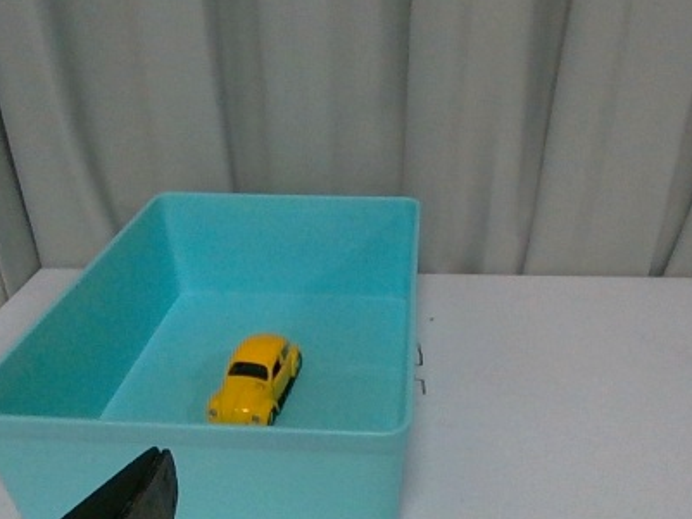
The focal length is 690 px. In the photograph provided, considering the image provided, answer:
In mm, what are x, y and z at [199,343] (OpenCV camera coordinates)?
(-122, 71, 580)

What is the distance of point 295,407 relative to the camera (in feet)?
1.64

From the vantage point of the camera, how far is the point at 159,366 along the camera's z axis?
1.800 feet

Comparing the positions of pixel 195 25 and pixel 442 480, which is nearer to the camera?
pixel 442 480

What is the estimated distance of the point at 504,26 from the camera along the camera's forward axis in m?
0.56

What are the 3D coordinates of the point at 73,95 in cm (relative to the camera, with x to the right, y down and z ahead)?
(-23.3, -14.0, 61.3)

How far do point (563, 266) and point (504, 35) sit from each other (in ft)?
0.72

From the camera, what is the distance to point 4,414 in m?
0.39

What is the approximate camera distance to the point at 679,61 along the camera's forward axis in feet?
1.83

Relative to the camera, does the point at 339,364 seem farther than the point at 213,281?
No

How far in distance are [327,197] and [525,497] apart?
303mm

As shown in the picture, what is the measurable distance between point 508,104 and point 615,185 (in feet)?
0.41

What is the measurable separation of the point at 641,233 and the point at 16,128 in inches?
22.28

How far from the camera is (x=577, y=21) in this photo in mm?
545

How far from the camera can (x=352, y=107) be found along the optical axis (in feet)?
1.98

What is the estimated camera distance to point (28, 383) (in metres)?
0.41

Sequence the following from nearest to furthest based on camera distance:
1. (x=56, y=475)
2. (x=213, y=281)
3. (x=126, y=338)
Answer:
(x=56, y=475) < (x=126, y=338) < (x=213, y=281)

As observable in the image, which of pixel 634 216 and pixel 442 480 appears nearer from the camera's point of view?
pixel 442 480

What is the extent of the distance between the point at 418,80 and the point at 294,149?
12.5cm

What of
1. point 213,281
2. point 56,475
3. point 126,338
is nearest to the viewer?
point 56,475

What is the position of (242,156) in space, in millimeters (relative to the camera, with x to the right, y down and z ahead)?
(-92, -92, 634)

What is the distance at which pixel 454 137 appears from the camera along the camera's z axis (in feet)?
1.97

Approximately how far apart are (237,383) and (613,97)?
386 millimetres
